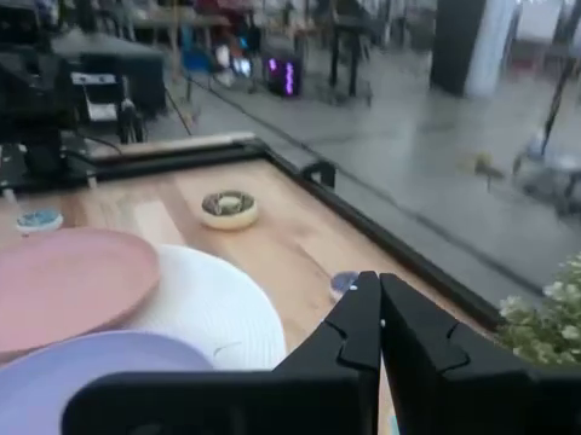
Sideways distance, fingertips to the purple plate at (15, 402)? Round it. Left 0.25m.
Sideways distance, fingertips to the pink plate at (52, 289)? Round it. Left 0.30m.
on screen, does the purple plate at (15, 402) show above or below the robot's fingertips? Below.
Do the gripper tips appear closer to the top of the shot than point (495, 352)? Yes.
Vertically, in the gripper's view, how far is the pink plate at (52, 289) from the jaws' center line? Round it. Down 0.15m.
